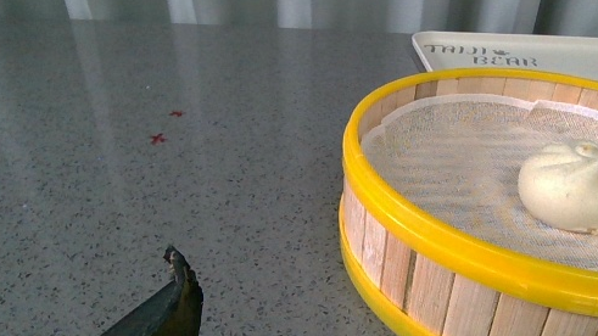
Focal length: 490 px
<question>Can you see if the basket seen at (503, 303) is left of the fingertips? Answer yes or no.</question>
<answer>No</answer>
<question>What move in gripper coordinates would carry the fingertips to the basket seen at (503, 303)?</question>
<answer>1.8 inches to the right; 2.3 inches down; 2.2 inches forward</answer>
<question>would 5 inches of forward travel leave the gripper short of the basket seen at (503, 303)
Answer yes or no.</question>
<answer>No</answer>
